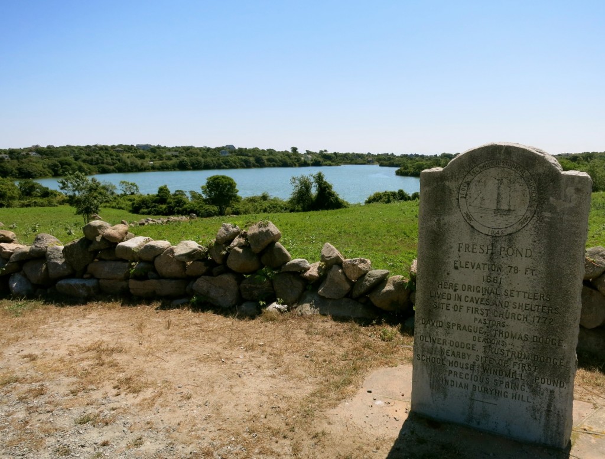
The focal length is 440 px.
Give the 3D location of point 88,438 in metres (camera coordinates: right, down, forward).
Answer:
(-2.40, 2.35, 4.96)

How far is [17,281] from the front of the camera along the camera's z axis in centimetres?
1016

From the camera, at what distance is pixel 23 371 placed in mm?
6551

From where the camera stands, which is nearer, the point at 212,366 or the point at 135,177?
the point at 212,366

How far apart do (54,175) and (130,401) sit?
71363 mm

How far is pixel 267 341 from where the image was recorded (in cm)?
745

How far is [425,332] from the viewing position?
17.3ft

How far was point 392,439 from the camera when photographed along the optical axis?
488 centimetres

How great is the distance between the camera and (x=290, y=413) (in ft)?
17.7

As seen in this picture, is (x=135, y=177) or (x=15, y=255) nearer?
(x=15, y=255)

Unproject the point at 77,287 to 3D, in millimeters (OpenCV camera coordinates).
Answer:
(-5028, 1285, 9867)

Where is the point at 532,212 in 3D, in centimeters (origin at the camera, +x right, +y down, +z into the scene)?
(232, -17, 447)

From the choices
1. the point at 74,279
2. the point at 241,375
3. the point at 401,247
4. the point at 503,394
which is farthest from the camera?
the point at 401,247

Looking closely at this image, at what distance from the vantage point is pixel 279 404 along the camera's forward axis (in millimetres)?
5605

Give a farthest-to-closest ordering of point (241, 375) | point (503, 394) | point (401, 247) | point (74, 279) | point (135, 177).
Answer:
point (135, 177), point (401, 247), point (74, 279), point (241, 375), point (503, 394)

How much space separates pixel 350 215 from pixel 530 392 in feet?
62.6

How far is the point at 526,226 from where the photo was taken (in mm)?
4516

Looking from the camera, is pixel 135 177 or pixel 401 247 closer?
pixel 401 247

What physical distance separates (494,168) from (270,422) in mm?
3809

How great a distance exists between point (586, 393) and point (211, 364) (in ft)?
17.0

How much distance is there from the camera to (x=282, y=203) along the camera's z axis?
138 ft

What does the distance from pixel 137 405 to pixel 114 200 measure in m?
41.3

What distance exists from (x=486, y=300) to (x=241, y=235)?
5.52 m
